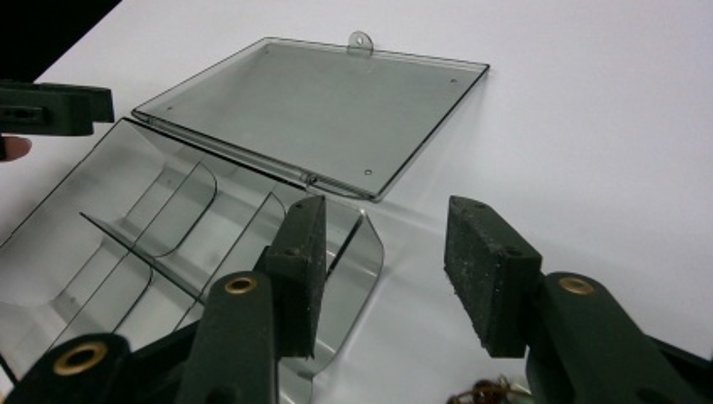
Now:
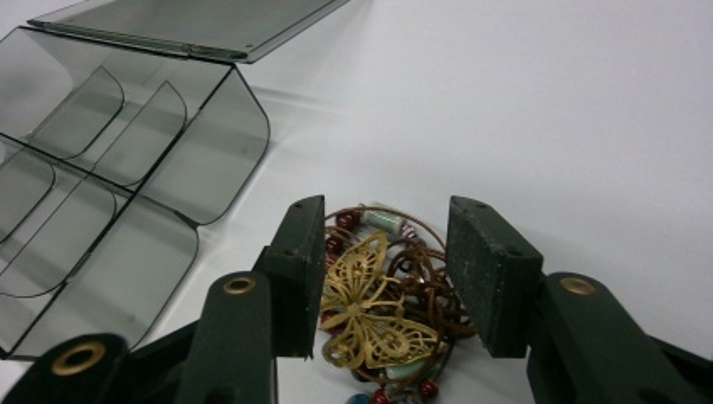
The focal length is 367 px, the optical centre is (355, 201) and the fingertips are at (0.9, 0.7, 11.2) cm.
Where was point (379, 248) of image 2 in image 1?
out of view
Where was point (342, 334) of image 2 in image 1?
out of view
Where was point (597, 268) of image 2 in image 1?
out of view
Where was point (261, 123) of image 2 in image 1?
[376, 250]
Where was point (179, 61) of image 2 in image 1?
[295, 189]
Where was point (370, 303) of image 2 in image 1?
out of view
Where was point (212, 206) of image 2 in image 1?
[328, 350]
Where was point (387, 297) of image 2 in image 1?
out of view
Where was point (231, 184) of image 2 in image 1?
[345, 322]
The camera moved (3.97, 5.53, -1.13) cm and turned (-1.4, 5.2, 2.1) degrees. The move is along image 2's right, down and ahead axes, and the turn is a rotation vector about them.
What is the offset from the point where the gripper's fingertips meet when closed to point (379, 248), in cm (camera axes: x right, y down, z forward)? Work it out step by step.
In image 1: out of view, so can't triangulate
Depth by eye: about 13.2 cm
Right of the camera = (x - centre x) * depth / focal length = (379 - 355) * 13.2 / 367 = 0.9 cm
Down from the camera = (y - centre y) * depth / focal length = (248 - 201) * 13.2 / 367 = 1.7 cm
Offset = (right, down, depth) - fingertips = (0.9, 1.7, 13.2) - (0.9, 0.7, 11.2) = (0.0, 1.0, 2.0) cm
If I closed now, would that point be between the fingertips? no
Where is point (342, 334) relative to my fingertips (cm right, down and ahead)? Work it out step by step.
In image 1: out of view, so can't triangulate
Depth by eye: about 11.8 cm
Right of the camera = (x - centre x) * depth / focal length = (342 - 355) * 11.8 / 367 = -0.4 cm
Down from the camera = (y - centre y) * depth / focal length = (334 - 201) * 11.8 / 367 = 4.3 cm
Offset = (right, down, depth) - fingertips = (-0.4, 4.3, 11.8) - (0.9, 0.7, 11.2) = (-1.3, 3.6, 0.6) cm
If I closed now, would that point be between the fingertips? no
